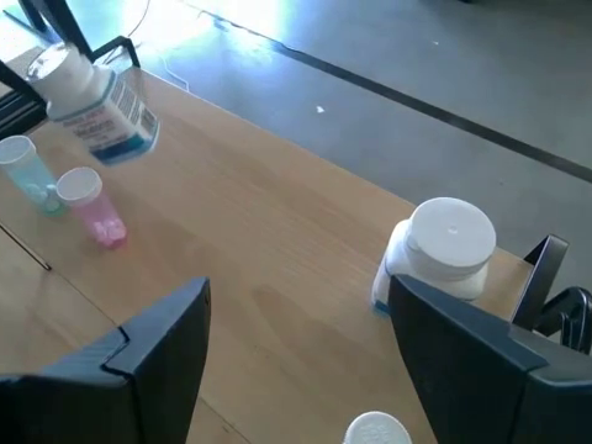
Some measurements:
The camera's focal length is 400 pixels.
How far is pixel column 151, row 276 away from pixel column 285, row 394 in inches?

4.6

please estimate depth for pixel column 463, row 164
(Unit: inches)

64.2

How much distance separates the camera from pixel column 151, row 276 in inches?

10.5

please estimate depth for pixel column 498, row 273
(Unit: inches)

10.7

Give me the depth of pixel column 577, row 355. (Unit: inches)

2.6

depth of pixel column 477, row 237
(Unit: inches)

7.5

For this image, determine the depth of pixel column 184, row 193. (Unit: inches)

12.1

